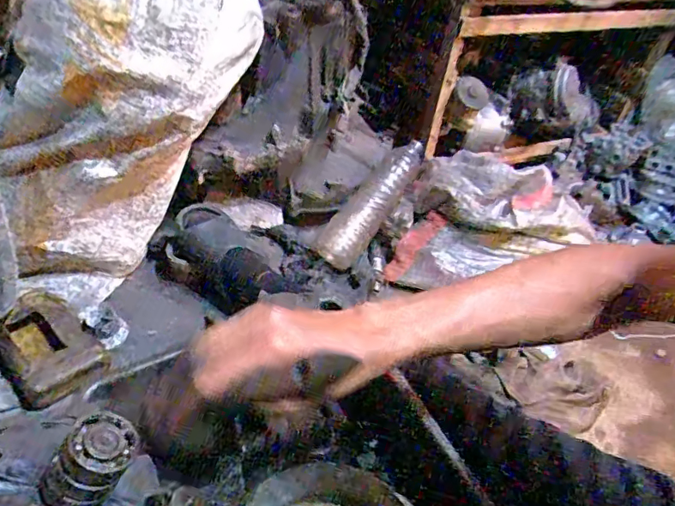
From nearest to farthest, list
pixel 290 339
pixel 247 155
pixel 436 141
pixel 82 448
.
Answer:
pixel 82 448 → pixel 290 339 → pixel 247 155 → pixel 436 141

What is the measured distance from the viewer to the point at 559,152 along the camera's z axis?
117.0 centimetres

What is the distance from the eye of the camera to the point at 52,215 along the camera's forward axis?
2.499 feet

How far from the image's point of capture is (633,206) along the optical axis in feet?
3.626

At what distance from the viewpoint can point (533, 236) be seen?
37.77 inches

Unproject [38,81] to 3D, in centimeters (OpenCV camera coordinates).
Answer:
(-38.8, -22.3, 65.2)

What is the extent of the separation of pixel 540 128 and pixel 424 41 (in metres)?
0.413

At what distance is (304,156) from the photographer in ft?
3.165

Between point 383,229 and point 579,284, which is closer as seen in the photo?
point 579,284

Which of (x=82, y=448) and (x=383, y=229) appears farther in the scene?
(x=383, y=229)

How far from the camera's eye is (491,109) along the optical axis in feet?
3.524

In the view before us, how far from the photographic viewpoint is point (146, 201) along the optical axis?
0.873 metres

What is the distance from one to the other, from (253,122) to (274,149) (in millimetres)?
64

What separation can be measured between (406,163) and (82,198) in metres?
0.583

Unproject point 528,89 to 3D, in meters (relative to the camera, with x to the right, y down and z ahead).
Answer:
(0.413, -0.353, 1.081)

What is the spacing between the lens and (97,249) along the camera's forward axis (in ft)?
2.810

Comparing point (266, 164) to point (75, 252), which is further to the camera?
point (266, 164)

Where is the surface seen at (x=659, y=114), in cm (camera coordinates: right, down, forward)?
(72.6, -31.3, 112.7)

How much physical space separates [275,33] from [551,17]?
0.507 metres

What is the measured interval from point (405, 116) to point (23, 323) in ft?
2.669

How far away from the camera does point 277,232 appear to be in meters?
1.014

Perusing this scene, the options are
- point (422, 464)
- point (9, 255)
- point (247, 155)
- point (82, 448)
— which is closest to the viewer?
point (82, 448)

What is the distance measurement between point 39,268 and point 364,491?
2.197ft
